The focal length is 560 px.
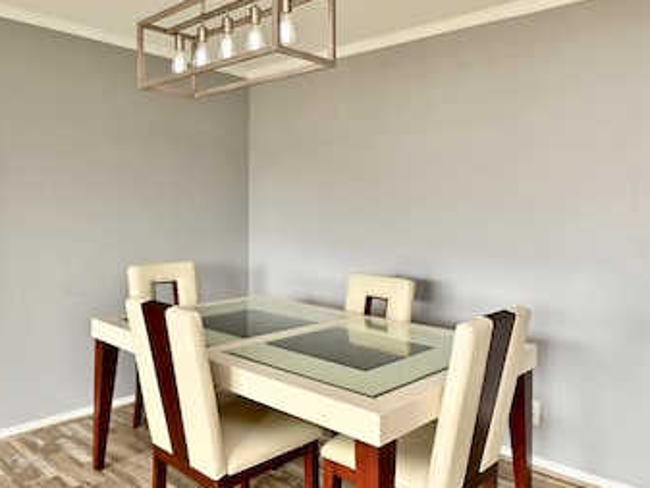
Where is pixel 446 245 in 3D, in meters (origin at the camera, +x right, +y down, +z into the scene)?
(0.72, 0.00, 3.33)

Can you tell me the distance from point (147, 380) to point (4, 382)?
1.62m

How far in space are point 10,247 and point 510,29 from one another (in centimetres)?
311

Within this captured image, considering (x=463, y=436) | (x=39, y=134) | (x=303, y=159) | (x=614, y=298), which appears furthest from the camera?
(x=303, y=159)

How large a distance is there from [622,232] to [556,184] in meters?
0.39

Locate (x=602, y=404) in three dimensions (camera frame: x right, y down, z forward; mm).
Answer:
(1348, 763, 2794)

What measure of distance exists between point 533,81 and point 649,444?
6.03 feet

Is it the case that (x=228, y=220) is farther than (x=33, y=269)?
Yes

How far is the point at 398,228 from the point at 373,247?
0.80 feet

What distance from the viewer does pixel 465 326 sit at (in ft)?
5.84

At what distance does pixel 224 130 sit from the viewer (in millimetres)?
4381

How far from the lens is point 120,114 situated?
375cm

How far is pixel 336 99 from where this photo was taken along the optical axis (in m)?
3.92

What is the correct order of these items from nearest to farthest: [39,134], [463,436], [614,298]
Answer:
[463,436] → [614,298] → [39,134]

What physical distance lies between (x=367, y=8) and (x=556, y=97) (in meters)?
1.14

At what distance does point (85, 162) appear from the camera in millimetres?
3613

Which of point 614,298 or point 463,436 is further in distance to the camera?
point 614,298

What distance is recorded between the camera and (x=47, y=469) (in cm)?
303

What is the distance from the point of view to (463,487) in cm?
200

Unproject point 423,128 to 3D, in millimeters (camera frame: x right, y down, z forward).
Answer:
(609, -720, 3410)

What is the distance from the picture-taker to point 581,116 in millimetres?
2768

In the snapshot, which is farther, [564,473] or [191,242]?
[191,242]

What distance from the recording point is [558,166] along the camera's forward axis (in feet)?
9.39
